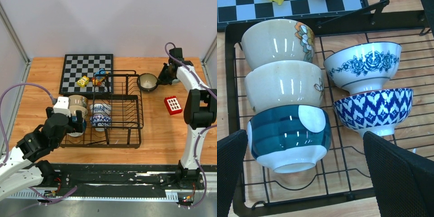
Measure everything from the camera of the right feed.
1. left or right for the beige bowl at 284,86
Left
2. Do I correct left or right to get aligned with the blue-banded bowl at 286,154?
Left
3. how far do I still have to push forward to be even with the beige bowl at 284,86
93 mm
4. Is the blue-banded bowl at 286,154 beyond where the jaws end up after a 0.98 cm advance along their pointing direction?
Yes
